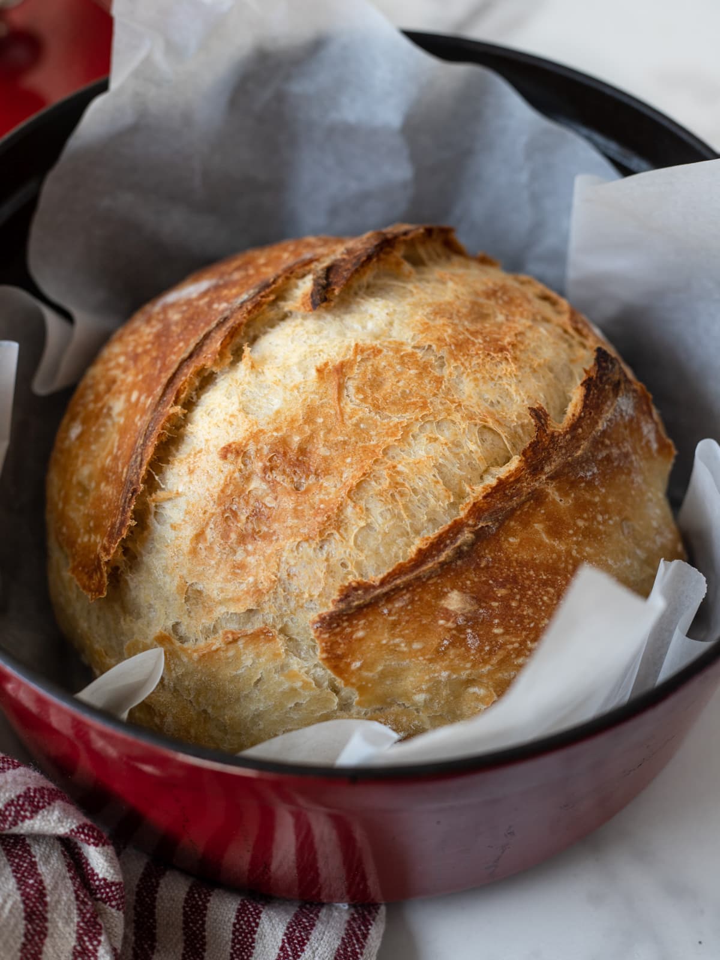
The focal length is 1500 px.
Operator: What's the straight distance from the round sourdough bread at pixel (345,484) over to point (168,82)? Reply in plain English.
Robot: The segment joining the round sourdough bread at pixel (345,484) and point (168,82) has a length of 21.3 centimeters.
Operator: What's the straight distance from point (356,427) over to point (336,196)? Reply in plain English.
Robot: The segment joining point (356,427) and point (336,196) has a length of 19.3 centimeters.
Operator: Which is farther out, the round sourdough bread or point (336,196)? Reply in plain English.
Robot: Checking the round sourdough bread against point (336,196), the farther from the camera turns out to be point (336,196).
